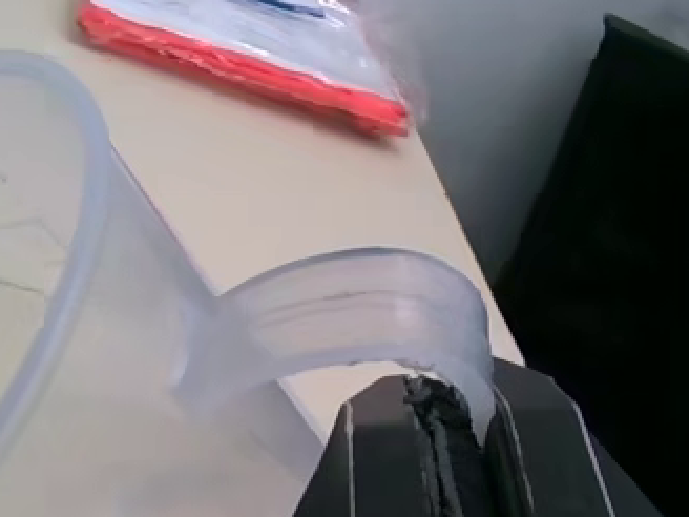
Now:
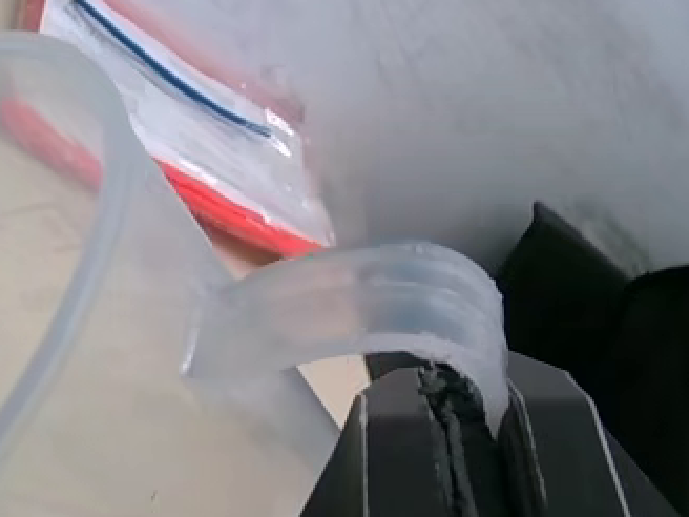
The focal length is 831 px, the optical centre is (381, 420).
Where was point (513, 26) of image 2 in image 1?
out of view
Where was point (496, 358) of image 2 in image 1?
on the gripper
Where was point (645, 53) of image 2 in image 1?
out of view
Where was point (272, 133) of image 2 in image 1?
[325, 13]
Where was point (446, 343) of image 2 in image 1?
moved
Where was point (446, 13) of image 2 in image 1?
out of view
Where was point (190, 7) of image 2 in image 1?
out of view
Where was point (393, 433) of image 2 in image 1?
on the gripper
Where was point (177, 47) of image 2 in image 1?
out of view
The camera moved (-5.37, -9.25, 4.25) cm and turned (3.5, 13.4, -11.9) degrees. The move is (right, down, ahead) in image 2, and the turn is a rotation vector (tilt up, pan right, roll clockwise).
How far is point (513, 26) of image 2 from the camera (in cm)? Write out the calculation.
Match in image 1: out of view, so can't triangulate
Depth ≈ 66.9 cm
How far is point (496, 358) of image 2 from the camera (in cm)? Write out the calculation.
Match in image 1: it moves with the camera, so can't triangulate
Depth ≈ 7.8 cm
